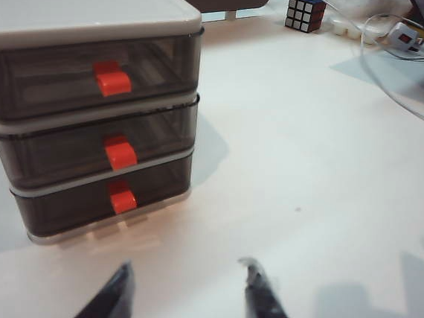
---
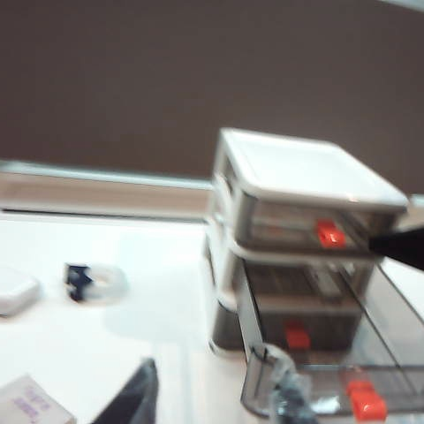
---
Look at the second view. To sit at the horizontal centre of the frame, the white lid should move left.
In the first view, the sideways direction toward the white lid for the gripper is left.
